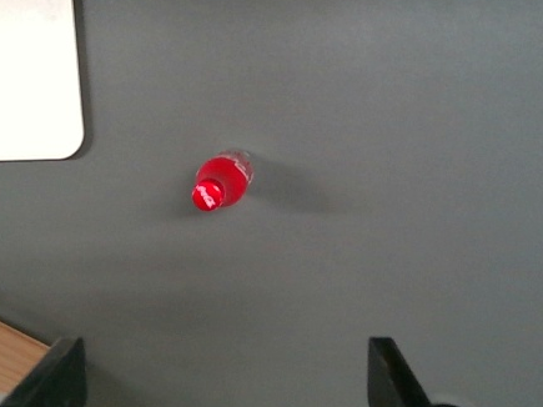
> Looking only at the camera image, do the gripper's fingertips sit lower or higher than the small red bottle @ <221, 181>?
In the camera image, the gripper's fingertips appear lower than the small red bottle @ <221, 181>.
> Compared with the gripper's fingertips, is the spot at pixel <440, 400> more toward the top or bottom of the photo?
The spot at pixel <440, 400> is closer to the bottom edge than the gripper's fingertips.
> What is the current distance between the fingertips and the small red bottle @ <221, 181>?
About 11 in from the small red bottle @ <221, 181>.
